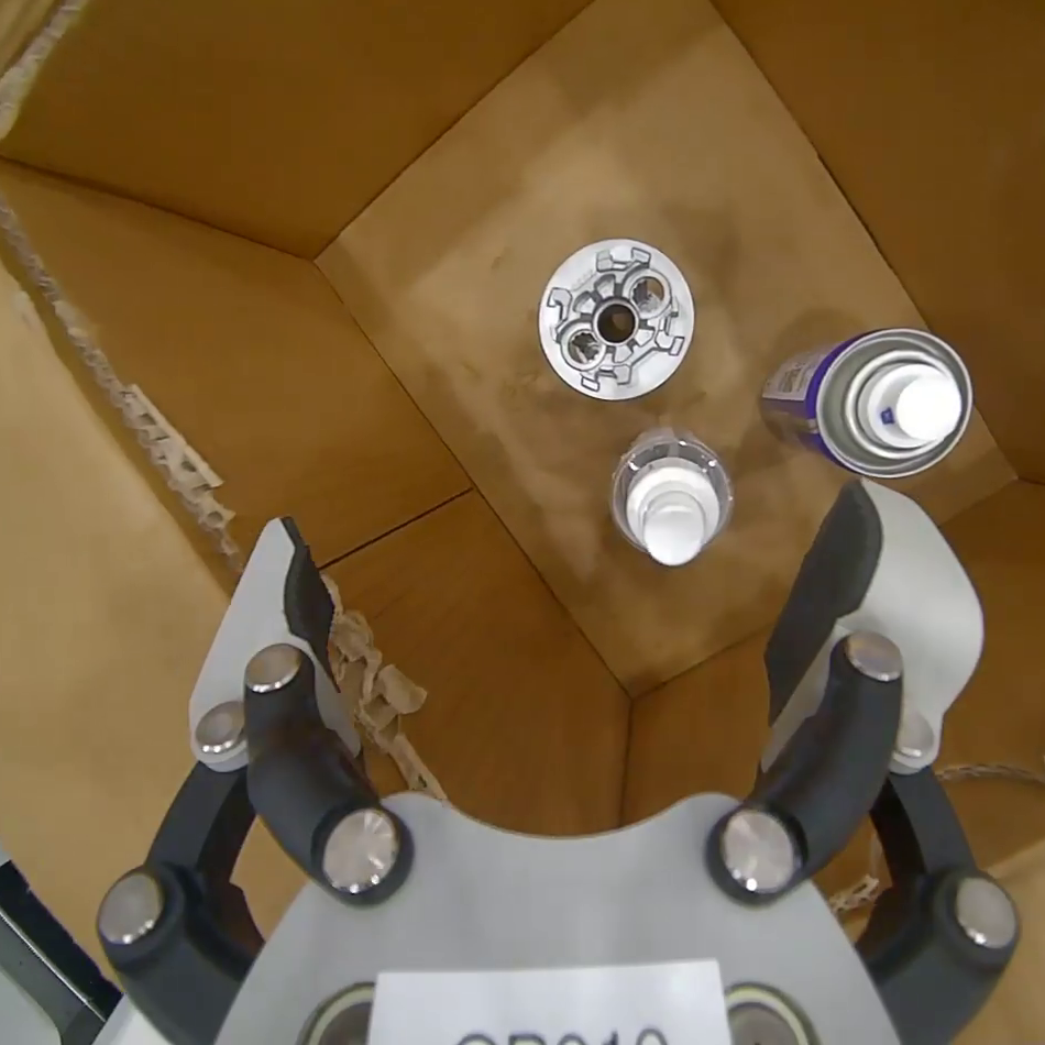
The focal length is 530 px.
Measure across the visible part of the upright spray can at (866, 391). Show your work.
Real span: about 4.4 cm
Endpoints: (849, 338), (895, 478)
Span in pixels = sqrt((895 - 849)^2 + (478 - 338)^2) = 147 px
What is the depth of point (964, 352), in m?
0.214
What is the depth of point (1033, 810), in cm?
11.7
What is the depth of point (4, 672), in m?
0.136
